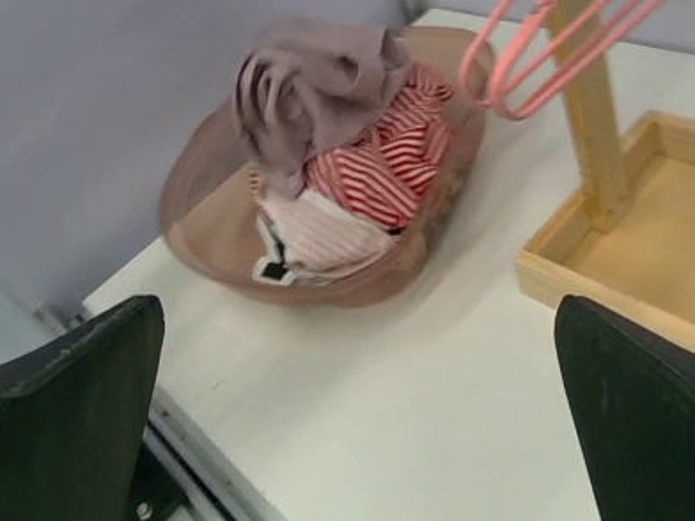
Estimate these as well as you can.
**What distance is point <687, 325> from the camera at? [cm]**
Somewhere near 53.3 cm.

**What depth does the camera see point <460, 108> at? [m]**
I'd estimate 0.811 m.

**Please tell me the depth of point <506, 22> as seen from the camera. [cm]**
Close to 100.8 cm.

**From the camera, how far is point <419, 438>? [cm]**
Looks like 61.1 cm.

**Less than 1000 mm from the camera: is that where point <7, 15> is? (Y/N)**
Y

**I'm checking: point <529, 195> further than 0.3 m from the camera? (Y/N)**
Y

